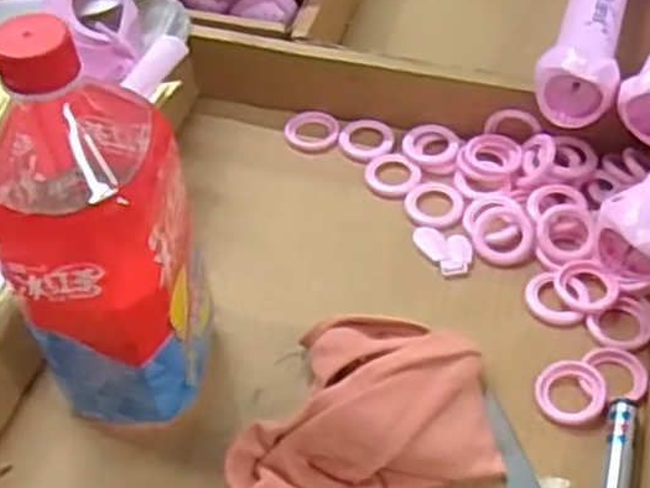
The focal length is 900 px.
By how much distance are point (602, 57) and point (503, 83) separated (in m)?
0.070

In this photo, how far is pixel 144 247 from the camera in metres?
0.388

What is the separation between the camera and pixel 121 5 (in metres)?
0.612

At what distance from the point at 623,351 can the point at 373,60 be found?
0.251 metres

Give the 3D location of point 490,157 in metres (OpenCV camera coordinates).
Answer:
(0.110, -0.057, 0.595)

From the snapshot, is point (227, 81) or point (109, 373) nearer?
point (109, 373)

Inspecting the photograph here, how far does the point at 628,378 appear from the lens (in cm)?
48.0

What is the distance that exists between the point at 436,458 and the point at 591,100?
0.783 feet

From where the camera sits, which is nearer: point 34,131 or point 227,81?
point 34,131

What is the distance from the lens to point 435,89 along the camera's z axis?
0.603 meters

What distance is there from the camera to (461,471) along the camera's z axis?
44.1 centimetres

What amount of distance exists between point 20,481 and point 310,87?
0.322m

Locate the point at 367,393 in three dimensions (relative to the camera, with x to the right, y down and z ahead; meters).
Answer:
(0.021, 0.074, 0.440)

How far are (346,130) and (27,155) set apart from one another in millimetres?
249

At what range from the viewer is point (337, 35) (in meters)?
0.703

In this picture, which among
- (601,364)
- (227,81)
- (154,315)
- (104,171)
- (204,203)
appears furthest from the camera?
(227,81)

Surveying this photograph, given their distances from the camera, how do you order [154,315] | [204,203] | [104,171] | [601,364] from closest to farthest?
[104,171] → [154,315] → [601,364] → [204,203]

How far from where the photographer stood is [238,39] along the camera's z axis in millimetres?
620

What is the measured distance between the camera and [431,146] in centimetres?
60.9

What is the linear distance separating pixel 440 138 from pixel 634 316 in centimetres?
18.1

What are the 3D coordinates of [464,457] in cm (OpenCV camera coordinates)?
(7.0, 10.7, 44.2)

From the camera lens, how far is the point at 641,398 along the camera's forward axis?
47.3cm
